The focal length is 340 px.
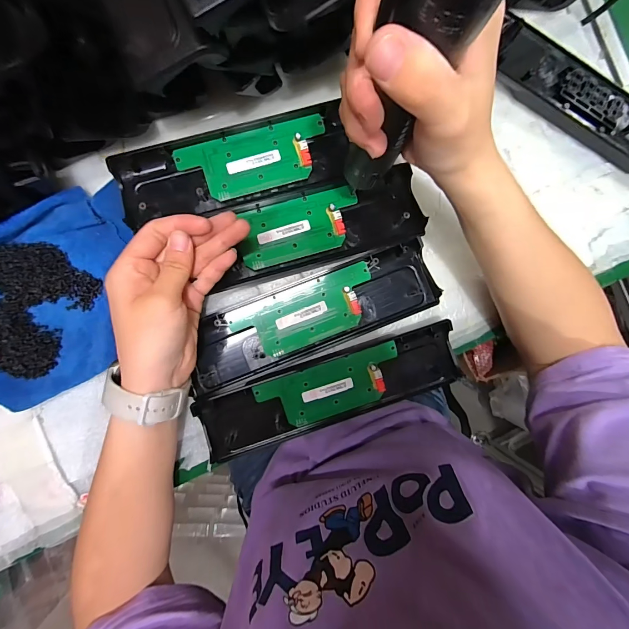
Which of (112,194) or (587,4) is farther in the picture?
(587,4)

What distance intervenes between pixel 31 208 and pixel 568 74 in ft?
1.67

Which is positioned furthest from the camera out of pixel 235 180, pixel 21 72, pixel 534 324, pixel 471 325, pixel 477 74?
pixel 471 325

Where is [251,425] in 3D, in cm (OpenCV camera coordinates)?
(-5.9, 10.5, 31.5)

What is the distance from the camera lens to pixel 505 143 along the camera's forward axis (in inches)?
13.06

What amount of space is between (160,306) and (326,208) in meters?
0.17

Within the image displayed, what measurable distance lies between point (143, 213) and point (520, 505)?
0.38m

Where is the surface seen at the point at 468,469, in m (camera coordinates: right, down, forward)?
(0.121, 0.122, 0.266)

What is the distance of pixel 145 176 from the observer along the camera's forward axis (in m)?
0.30

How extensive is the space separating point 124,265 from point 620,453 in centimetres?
35.1

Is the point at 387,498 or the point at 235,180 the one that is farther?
the point at 235,180

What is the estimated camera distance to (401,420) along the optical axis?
1.410 feet

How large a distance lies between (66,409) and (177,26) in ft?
1.05

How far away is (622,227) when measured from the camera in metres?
0.34

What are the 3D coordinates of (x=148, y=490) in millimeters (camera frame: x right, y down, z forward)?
(-132, 140, 267)

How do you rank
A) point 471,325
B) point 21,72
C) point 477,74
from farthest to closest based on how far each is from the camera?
point 471,325
point 21,72
point 477,74

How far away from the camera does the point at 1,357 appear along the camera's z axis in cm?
28.9

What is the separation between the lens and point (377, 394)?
32.1cm

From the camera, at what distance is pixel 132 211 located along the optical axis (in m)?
0.30

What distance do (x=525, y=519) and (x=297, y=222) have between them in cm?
28.2

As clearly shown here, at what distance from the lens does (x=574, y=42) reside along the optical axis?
1.100 ft

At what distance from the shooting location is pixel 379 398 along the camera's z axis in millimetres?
322
